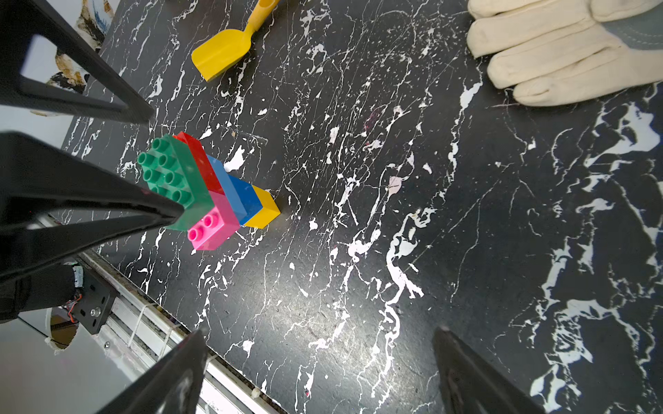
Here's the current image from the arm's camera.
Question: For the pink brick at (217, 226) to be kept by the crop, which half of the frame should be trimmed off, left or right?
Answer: right

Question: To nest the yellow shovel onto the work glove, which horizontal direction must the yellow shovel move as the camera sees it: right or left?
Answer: right

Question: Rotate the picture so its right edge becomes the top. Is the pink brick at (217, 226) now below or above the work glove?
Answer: below

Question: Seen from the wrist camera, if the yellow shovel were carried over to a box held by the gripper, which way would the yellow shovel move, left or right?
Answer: right

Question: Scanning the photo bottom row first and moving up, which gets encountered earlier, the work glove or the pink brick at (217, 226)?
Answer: the pink brick

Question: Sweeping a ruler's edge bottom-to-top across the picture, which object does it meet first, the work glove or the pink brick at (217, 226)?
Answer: the pink brick

